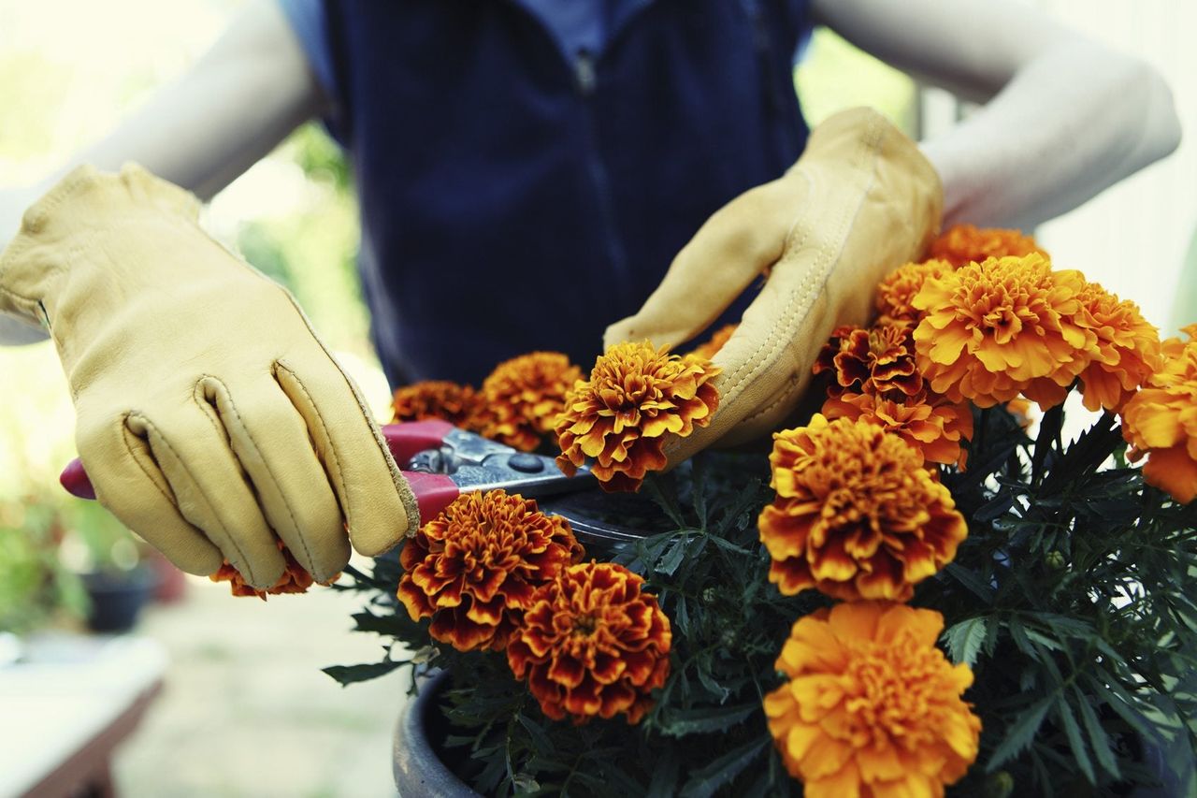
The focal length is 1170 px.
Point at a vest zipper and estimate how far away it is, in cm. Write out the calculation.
Pixel: (602, 178)
Endpoints: (578, 52), (628, 307)
Span in pixels = √((628 - 578)² + (307 - 52)²) = 260 px
Real span ≈ 14.6 cm
Distance = focal length · real span / span in pixels = 1170 · 14.6 / 260 = 65.7 cm
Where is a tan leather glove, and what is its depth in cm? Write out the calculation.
Pixel: (802, 264)
Endpoints: (666, 453), (905, 137)
Span in pixels = √((905 - 666)² + (453 - 137)²) = 396 px
Real span ≈ 15.2 cm
Distance = focal length · real span / span in pixels = 1170 · 15.2 / 396 = 44.9 cm
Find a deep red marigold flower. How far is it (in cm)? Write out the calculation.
Pixel: (856, 513)
Endpoints: (770, 465), (954, 556)
Span in pixels = √((954 - 770)² + (556 - 465)²) = 205 px
Real span ≈ 5.8 cm
Distance = focal length · real span / span in pixels = 1170 · 5.8 / 205 = 33.1 cm
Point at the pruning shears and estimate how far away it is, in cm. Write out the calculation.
Pixel: (470, 472)
Endpoints: (73, 463), (643, 534)
Span in pixels = √((643 - 73)² + (534 - 463)²) = 574 px
Real span ≈ 21.2 cm
Distance = focal length · real span / span in pixels = 1170 · 21.2 / 574 = 43.2 cm
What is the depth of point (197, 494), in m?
0.38
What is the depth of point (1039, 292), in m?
0.37
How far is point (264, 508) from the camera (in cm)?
39.1
